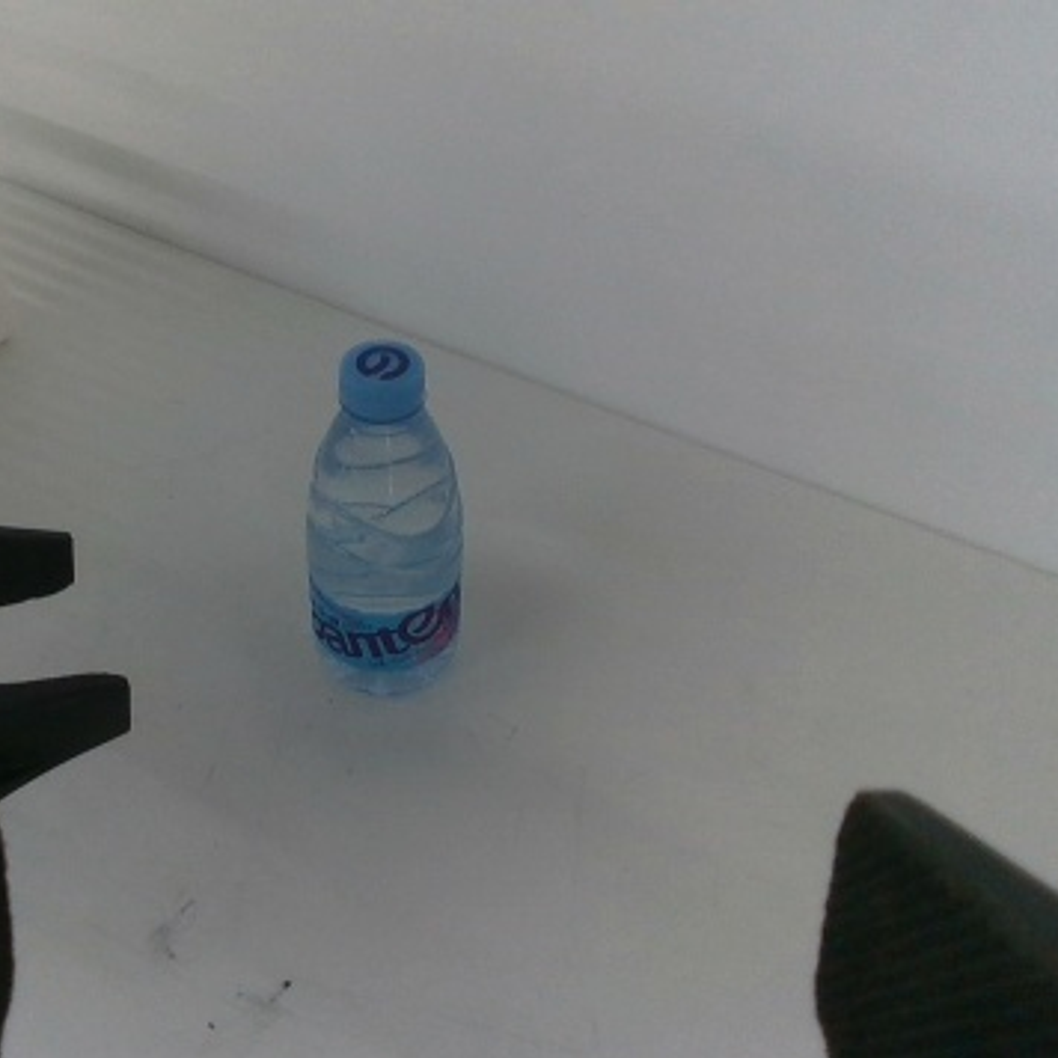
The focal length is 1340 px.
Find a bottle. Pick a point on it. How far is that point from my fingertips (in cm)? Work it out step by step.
Where the fingertips would meet: at (420, 893), depth ≈ 11.9 cm
Bottle: at (381, 506), depth ≈ 50.8 cm
Ahead = object depth - fingertip depth = 50.8 - 11.9 = 38.9 cm
Right of the fingertips ≈ 0.7 cm
Down from the fingertips ≈ -4.2 cm
Straight-line distance = √(ahead² + right² + down²) = √(38.9² + 0.7² + (-4.2)²) = 39.1 cm
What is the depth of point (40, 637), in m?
0.619
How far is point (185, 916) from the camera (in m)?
0.522
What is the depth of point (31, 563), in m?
0.473
